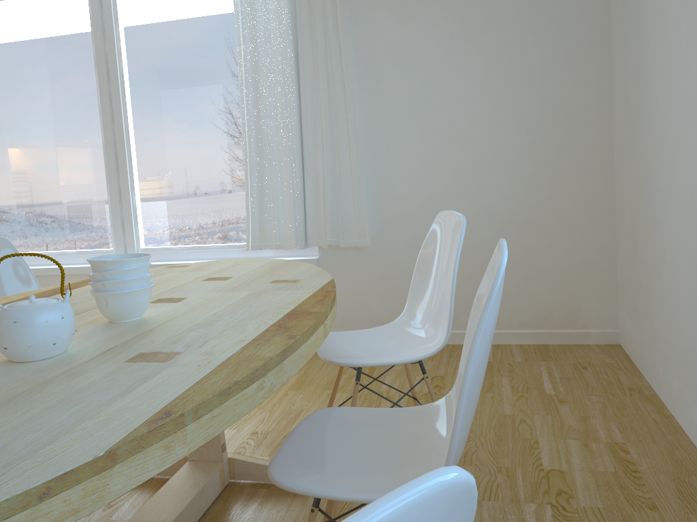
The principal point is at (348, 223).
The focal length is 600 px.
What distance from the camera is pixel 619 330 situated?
3.34 m

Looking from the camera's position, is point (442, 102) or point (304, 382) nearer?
point (304, 382)

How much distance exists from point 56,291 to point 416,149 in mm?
2142

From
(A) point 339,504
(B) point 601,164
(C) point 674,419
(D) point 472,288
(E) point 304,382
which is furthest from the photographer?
(D) point 472,288

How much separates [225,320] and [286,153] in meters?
2.23

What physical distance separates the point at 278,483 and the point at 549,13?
295 cm

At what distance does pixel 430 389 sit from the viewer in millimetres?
1931

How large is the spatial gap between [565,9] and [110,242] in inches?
126

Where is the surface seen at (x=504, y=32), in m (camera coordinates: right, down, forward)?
(0.86, -1.06, 3.33)

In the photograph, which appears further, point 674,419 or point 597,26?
point 597,26

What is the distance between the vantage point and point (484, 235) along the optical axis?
346 centimetres

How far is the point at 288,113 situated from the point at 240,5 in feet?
2.32

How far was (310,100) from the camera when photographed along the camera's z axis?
3.54m

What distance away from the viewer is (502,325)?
137 inches

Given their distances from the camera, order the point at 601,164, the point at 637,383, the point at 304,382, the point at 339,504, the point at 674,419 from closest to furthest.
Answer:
1. the point at 339,504
2. the point at 674,419
3. the point at 637,383
4. the point at 304,382
5. the point at 601,164

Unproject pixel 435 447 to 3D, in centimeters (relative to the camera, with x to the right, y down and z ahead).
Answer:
(18, 48, 128)

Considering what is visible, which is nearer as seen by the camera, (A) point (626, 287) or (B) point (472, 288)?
(A) point (626, 287)

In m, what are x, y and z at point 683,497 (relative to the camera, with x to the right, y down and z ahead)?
(1.02, 0.84, 1.83)

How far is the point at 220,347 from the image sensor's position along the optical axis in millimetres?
1187

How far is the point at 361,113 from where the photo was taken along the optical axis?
11.6ft

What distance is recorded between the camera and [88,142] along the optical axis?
407 cm

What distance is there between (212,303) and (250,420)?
121 centimetres

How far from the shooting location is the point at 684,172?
2128 millimetres
